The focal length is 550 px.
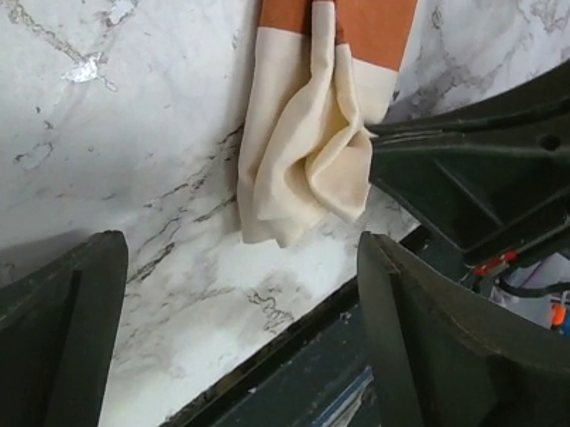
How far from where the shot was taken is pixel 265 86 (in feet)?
0.589

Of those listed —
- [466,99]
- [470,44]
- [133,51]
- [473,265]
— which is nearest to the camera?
[133,51]

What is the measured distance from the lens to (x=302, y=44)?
0.181m

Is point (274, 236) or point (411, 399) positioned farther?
point (274, 236)

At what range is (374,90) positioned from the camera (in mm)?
226

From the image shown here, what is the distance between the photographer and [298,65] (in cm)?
18.3

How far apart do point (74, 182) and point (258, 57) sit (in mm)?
72

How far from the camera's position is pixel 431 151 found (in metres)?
0.235

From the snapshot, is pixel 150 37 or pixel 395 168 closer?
pixel 150 37

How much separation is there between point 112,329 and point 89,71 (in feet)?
0.210

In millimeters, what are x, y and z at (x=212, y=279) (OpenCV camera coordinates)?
(-26, 24, 200)

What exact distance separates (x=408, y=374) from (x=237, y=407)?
16.1cm

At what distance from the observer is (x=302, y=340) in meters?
0.276

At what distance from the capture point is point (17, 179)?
12.9 cm

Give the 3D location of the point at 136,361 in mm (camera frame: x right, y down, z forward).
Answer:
(-49, 49, 184)

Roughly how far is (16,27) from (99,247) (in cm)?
5.2

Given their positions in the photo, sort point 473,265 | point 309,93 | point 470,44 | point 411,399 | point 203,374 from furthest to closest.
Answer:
point 470,44
point 473,265
point 203,374
point 309,93
point 411,399

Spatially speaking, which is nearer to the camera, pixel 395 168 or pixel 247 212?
pixel 247 212

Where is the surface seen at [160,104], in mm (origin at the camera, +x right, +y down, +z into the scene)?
(-36, -31, 156)

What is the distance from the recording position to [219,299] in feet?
0.680

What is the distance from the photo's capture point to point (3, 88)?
119 millimetres

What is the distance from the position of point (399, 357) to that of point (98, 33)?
0.102m

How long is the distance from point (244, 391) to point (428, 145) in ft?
0.438
